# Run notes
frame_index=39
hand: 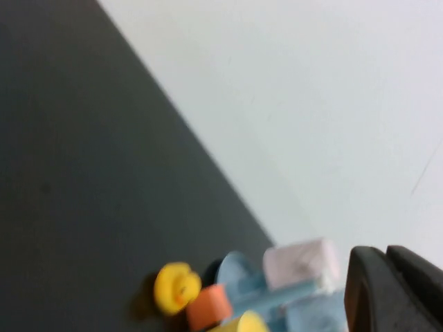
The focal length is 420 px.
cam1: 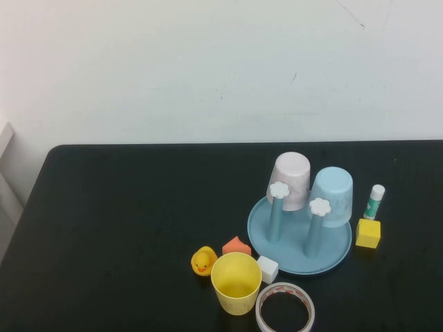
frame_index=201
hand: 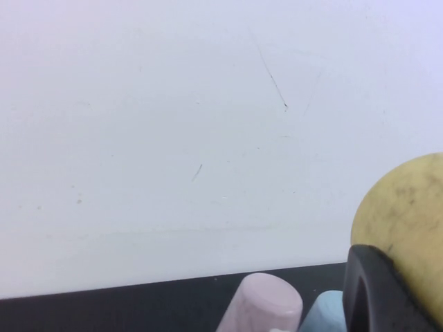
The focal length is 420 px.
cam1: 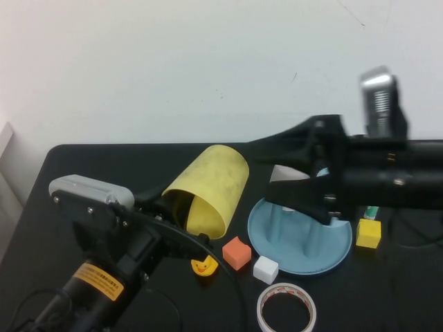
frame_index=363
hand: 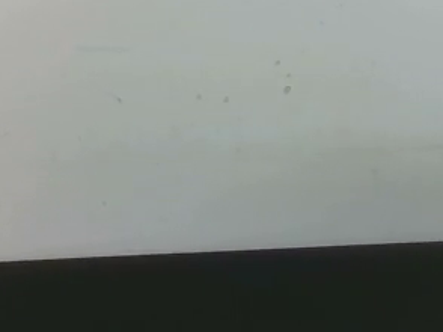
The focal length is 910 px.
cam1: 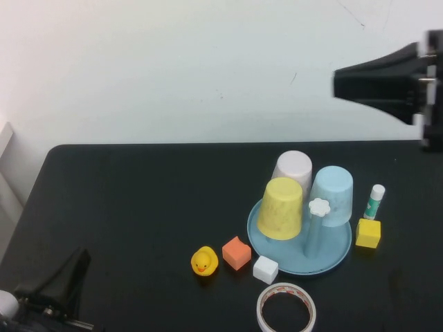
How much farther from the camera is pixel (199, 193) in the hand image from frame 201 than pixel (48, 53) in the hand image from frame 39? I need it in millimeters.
133 millimetres
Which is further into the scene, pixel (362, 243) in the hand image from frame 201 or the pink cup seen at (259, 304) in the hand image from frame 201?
The pink cup seen at (259, 304) in the hand image from frame 201
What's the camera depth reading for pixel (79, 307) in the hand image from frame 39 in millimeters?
Approx. 350 millimetres
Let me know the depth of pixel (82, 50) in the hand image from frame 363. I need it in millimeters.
Approx. 591 millimetres
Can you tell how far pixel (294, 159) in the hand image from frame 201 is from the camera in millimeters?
Approx. 663 millimetres
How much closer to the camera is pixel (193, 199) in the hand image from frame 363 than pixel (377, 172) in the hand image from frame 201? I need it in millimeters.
111 millimetres
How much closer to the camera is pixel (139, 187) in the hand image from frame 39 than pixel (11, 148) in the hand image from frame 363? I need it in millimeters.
101 millimetres
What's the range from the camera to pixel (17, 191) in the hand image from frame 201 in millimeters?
Approx. 474 millimetres
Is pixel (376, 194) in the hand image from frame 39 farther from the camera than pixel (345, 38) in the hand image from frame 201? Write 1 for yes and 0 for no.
1
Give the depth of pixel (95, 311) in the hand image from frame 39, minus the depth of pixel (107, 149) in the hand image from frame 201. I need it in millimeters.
-140 millimetres
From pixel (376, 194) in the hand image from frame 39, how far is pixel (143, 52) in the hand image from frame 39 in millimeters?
Approx. 497 millimetres
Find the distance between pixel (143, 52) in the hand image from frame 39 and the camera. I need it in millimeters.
Approx. 679 millimetres
